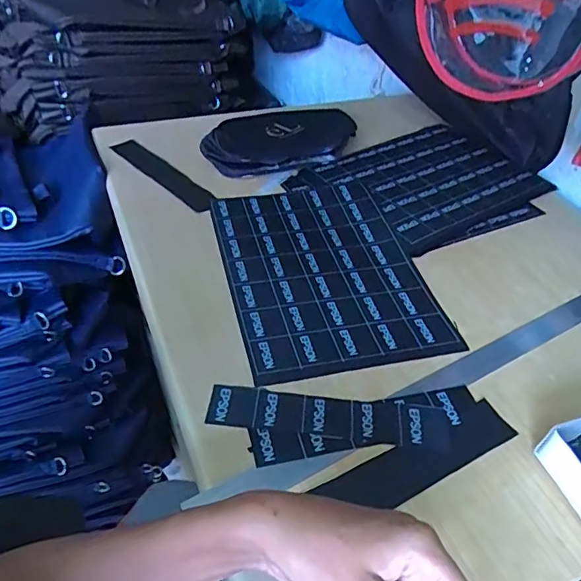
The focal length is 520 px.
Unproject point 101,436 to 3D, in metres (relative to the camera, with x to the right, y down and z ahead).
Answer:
(-0.316, 0.243, 0.865)

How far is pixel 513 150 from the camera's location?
0.748 metres

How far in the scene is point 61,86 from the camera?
90.8 centimetres

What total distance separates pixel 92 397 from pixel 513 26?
0.785m

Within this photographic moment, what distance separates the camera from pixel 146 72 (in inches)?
37.84

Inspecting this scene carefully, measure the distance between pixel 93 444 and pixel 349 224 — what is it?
570mm

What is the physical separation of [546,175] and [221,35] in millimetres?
652

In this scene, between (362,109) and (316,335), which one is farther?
(362,109)

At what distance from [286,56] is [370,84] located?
326mm

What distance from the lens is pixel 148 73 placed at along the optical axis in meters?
0.965

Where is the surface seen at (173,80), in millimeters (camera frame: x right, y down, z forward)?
(-226, -404, 1000)

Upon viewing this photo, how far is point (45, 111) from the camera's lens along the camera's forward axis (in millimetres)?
976

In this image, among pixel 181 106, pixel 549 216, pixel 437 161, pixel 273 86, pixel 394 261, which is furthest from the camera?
pixel 273 86

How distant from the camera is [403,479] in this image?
0.393 meters

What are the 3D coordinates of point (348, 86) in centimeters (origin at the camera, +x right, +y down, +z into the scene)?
(12.7, -44.9, 113.9)

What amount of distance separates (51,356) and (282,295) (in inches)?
15.68

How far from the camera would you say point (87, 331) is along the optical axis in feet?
2.546

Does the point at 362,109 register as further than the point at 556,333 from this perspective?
Yes

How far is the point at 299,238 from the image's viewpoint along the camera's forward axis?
60.8 centimetres

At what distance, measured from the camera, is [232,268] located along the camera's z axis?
56.1 centimetres

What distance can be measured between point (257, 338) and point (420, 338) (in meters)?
0.158

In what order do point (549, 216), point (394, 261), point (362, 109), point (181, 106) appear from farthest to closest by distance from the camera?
point (181, 106)
point (362, 109)
point (549, 216)
point (394, 261)

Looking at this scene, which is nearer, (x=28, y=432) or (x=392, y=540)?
(x=392, y=540)
